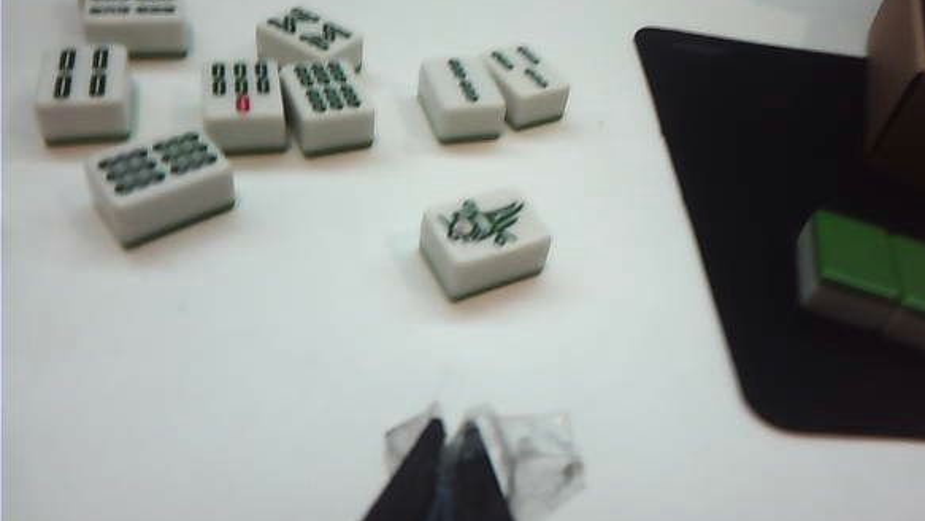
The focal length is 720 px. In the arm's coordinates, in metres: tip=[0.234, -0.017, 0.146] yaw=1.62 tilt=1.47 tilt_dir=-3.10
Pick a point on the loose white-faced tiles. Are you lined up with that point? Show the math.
Loose white-faced tiles: pixel (486, 239)
Where the gripper would land if it went straight down: below the image
Gap right in the image ≈ 0.008 m
Gap up in the image ≈ 0.156 m
Image right, in the arm's axes = (cos(yaw), sin(yaw)) = (cos(1.62), sin(1.62)) = (-0.049, 0.999)
Image up, in the arm's axes = (-sin(yaw), cos(yaw)) = (-0.999, -0.049)
Move = gap right * image right + gap up * image up = 0.008 * (-0.049, 0.999) + 0.156 * (-0.999, -0.049) = (-0.156, 0.000) m
New position = tip + move = (0.234, -0.017) + (-0.156, 0.000) = (0.078, -0.017) m
Length of the move = sqrt((-0.156)^2 + 0.000^2) = 0.156 m
Lined up (within 0.02 m)? 0.156 >= 0.02, so no
